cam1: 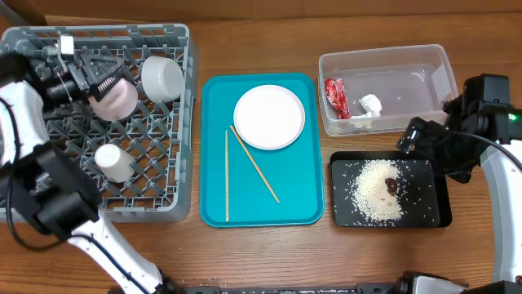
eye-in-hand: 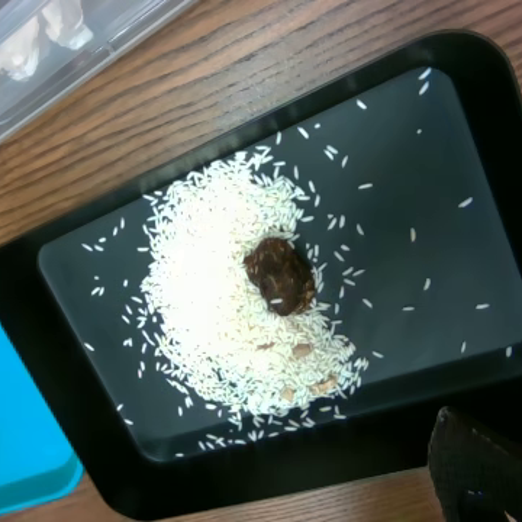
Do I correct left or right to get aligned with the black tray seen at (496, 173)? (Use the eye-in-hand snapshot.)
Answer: Right.
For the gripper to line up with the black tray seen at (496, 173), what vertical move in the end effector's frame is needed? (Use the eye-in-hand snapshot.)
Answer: Up by 0.018 m.
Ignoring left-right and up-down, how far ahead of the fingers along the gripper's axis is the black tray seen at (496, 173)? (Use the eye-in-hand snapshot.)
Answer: 0.141 m.
